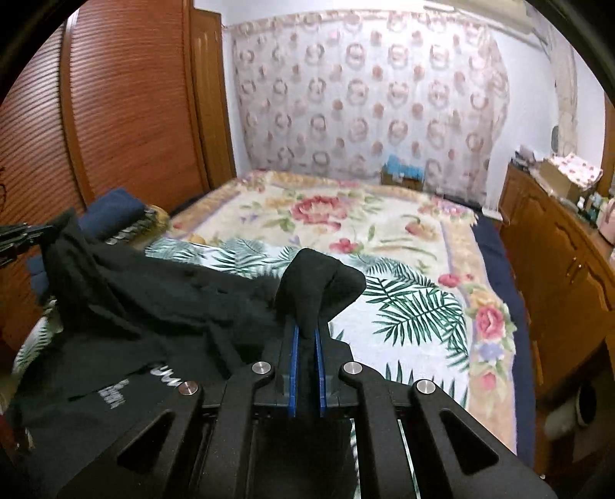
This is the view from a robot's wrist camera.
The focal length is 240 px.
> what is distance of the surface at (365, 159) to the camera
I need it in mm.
about 1716 millimeters
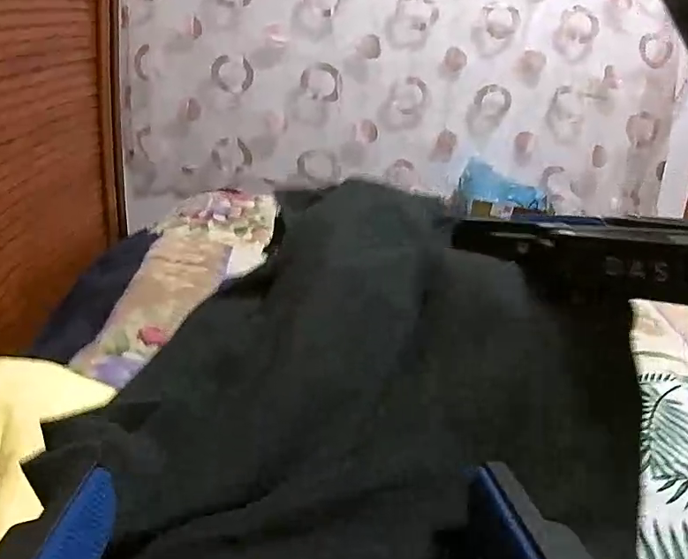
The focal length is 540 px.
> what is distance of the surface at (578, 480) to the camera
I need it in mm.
about 127 millimeters
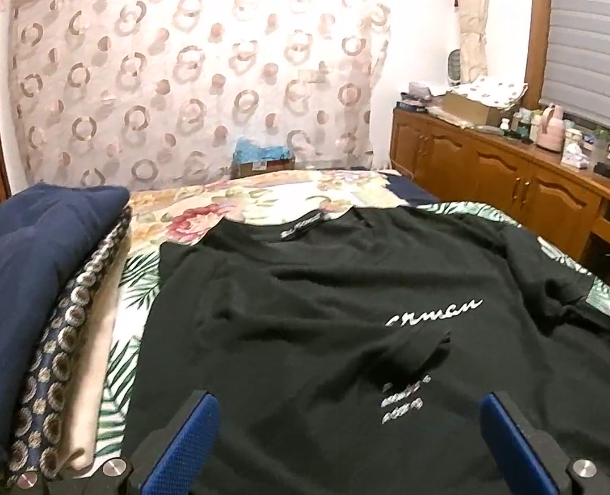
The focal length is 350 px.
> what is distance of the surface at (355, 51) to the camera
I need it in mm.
about 1895 millimeters
